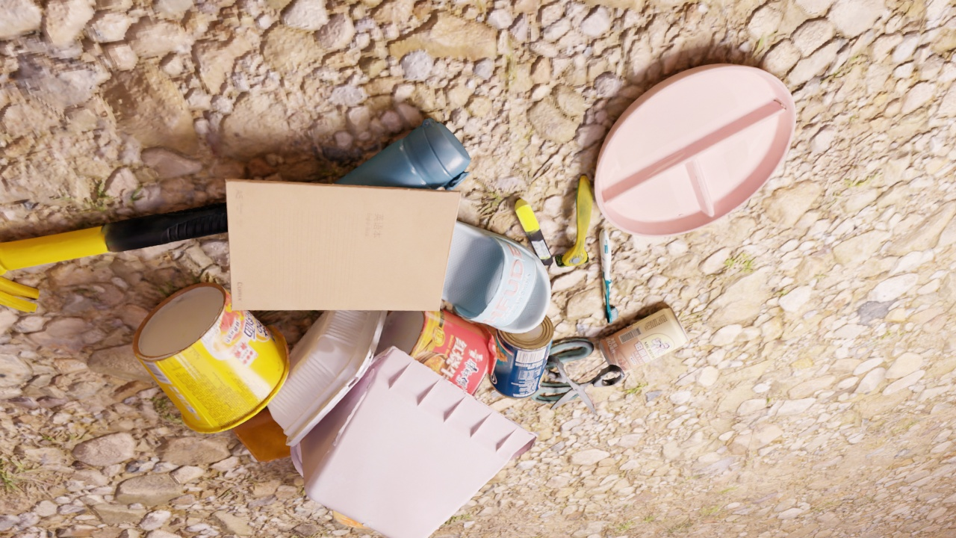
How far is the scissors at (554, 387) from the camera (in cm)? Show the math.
Opposite edges: (579, 336), (539, 402)
Physical size across the view ≈ 11.7 cm
Size in pixels = √((579 - 539)² + (402 - 336)²) = 77 px
Focal length ≈ 690 px
Depth = focal length × physical size / size in pixels = 690 × 11.7 / 77 = 104.8 cm
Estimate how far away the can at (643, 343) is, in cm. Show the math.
Opposite edges: (606, 360), (680, 323)
Physical size across the view ≈ 11.8 cm
Size in pixels = √((680 - 606)² + (360 - 323)²) = 83 px
Depth = focal length × physical size / size in pixels = 690 × 11.8 / 83 = 98.1 cm
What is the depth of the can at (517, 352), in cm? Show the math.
Opposite edges: (547, 317), (501, 394)
Physical size across the view ≈ 11.9 cm
Size in pixels = √((547 - 501)² + (394 - 317)²) = 90 px
Depth = focal length × physical size / size in pixels = 690 × 11.9 / 90 = 91.2 cm
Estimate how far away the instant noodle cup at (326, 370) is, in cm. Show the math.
Opposite edges: (386, 311), (284, 434)
Physical size across the view ≈ 18.7 cm
Size in pixels = √((386 - 284)² + (434 - 311)²) = 160 px
Depth = focal length × physical size / size in pixels = 690 × 18.7 / 160 = 80.6 cm
